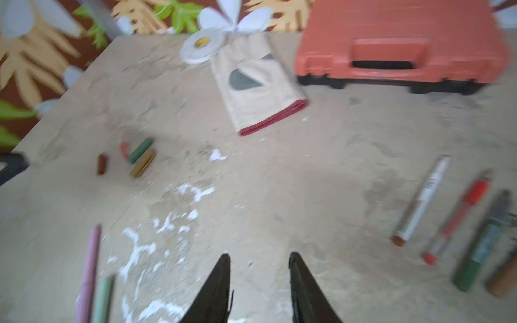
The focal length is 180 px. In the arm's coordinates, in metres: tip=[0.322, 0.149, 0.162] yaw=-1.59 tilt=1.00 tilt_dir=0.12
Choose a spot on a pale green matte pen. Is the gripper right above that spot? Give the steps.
Pale green matte pen: pixel (103, 299)
Going straight down, the gripper lands at: (284, 270)
Error right in the image ≈ -0.246 m
Error up in the image ≈ -0.034 m
Image right, in the arm's axes = (cos(yaw), sin(yaw)) = (cos(-1.59), sin(-1.59)) = (-0.019, -1.000)
Image up, in the arm's axes = (-sin(yaw), cos(yaw)) = (1.000, -0.019)
Move = error right × image right + error up × image up = -0.246 × (-0.019, -1.000) + (-0.034) × (1.000, -0.019) = (-0.029, 0.247) m
Goal = tip + move = (0.322, 0.149) + (-0.029, 0.247) = (0.293, 0.396) m
Distance to move = √((-0.029)² + 0.247²) = 0.249 m
Lined up (within 0.02 m)? 0.249 ≥ 0.02, so no
